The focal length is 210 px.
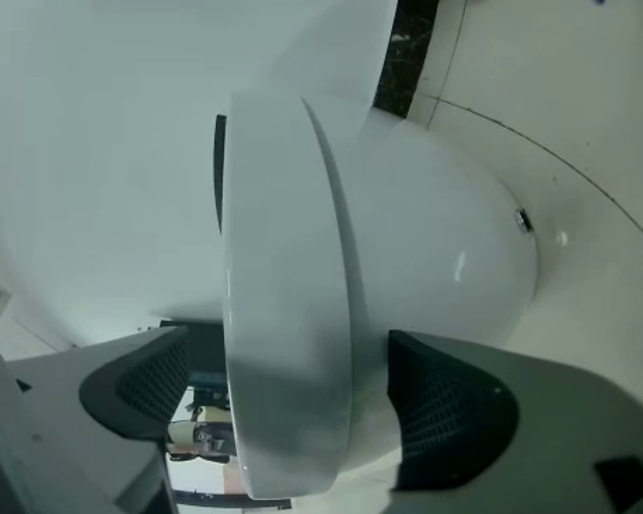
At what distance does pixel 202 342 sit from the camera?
3.866 feet

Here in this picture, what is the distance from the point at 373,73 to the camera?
1.447 ft

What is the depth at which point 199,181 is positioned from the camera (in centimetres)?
57.3

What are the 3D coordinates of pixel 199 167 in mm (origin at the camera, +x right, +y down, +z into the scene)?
(-368, -270, 538)

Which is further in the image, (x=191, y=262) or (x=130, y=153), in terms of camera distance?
(x=191, y=262)

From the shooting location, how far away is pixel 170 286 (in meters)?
0.935

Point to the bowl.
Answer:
(446, 240)

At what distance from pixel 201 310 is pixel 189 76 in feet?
3.899

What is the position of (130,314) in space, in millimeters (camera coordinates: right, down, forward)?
(-1272, 444, 1094)

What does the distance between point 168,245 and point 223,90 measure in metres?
0.652

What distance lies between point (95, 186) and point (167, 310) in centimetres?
87.4

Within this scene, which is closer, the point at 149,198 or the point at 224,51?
the point at 224,51

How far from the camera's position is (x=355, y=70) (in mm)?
430

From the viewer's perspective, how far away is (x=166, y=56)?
0.287 m

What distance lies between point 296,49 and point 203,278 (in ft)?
3.225

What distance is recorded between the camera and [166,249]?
75.7 centimetres

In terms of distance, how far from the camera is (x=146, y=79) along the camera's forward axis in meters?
0.308
